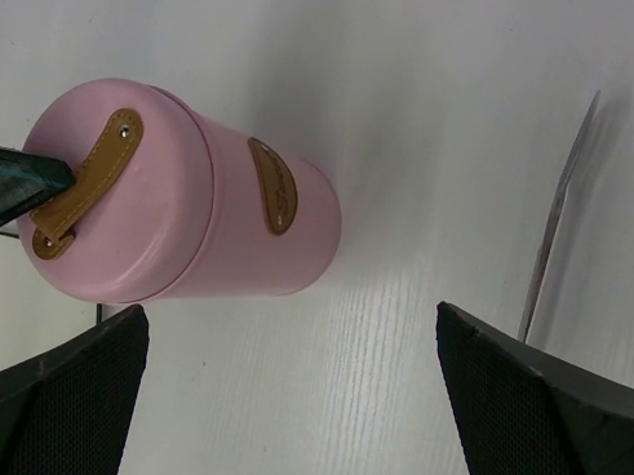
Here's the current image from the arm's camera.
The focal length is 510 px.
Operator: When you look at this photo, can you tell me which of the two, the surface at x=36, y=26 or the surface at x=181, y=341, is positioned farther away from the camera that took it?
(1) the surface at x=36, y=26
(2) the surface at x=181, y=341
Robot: (1) the surface at x=36, y=26
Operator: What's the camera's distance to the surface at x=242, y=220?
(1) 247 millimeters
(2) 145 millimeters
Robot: (1) 247 millimeters
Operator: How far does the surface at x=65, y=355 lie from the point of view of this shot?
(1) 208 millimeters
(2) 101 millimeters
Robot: (2) 101 millimeters
